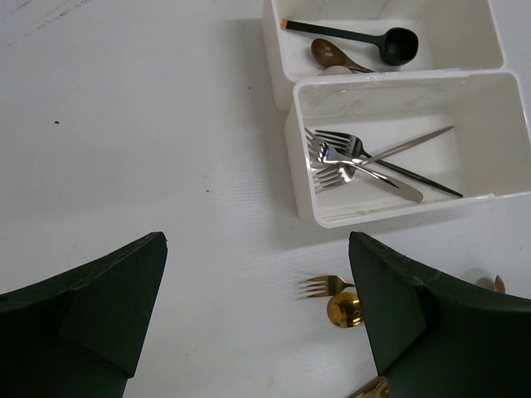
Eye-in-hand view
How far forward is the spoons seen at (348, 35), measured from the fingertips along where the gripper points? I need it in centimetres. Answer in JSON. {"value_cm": 35.1}
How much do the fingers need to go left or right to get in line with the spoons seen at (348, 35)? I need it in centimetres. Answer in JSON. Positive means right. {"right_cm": 11.2}
